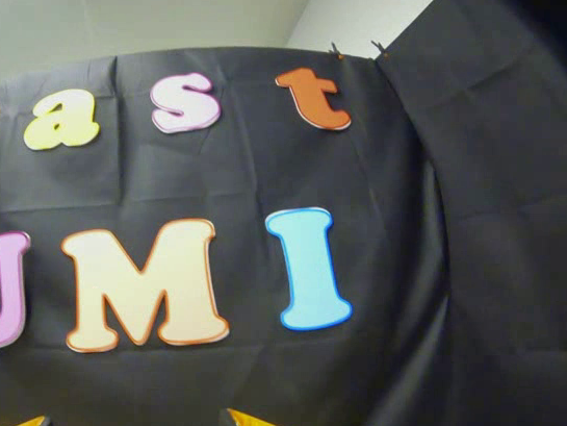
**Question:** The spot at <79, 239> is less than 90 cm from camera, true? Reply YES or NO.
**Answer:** YES

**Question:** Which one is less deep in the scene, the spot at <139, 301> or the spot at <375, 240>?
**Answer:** the spot at <139, 301>

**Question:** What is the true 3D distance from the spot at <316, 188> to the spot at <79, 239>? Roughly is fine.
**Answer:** roughly 62 cm

